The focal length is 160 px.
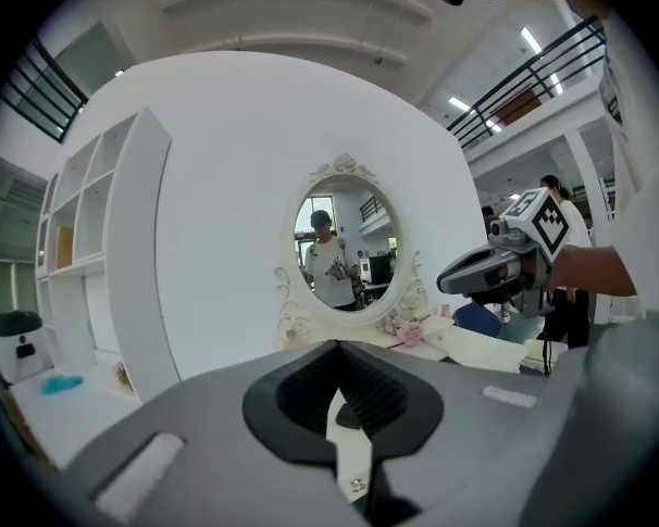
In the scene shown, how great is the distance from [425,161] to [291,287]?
0.98 m

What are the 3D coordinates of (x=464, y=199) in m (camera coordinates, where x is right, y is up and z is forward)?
(0.873, 0.418, 0.837)

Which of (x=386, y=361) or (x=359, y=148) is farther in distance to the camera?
(x=359, y=148)

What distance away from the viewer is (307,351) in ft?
0.29

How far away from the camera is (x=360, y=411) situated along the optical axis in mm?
79

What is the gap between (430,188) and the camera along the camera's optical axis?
2.479 ft

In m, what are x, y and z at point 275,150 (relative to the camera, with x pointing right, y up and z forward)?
(-0.232, 0.482, 0.604)

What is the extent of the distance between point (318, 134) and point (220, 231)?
1.985 feet

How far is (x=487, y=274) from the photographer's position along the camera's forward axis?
138 mm

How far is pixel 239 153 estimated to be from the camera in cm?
58.0

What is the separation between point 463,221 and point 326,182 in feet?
2.78

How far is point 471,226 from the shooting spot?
2.721ft

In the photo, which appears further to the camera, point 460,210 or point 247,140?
point 460,210

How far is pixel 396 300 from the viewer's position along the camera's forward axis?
0.65m

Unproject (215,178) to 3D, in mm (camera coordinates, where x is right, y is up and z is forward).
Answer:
(-475, 353, 565)

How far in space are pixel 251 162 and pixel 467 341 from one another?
116.1cm

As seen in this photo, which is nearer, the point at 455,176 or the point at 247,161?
the point at 247,161

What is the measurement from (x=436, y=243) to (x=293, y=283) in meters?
0.71

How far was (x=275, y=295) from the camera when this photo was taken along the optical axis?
597 mm

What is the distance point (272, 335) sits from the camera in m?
0.60

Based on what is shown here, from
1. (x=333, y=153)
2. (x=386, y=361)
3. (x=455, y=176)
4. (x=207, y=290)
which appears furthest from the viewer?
(x=455, y=176)

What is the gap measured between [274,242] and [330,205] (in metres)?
0.28

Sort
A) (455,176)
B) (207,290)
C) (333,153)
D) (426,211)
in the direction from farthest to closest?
(455,176) → (426,211) → (333,153) → (207,290)
